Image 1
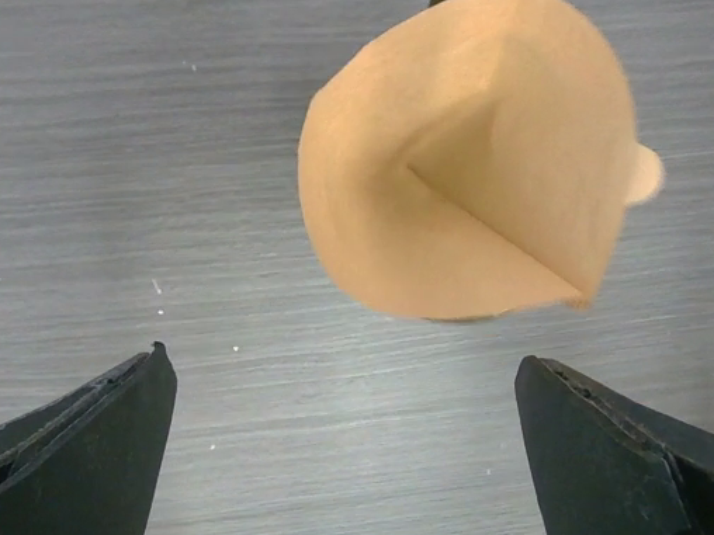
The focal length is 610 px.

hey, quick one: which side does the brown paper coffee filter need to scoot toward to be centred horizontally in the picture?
left
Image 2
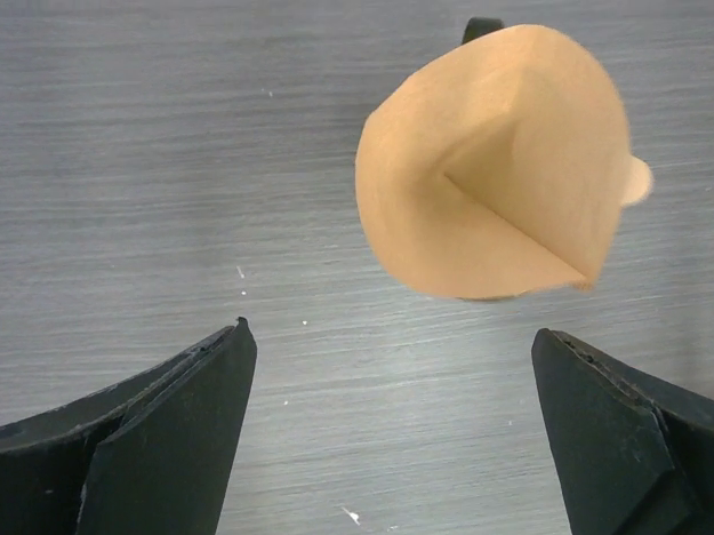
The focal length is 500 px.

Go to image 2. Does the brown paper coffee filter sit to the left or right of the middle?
right
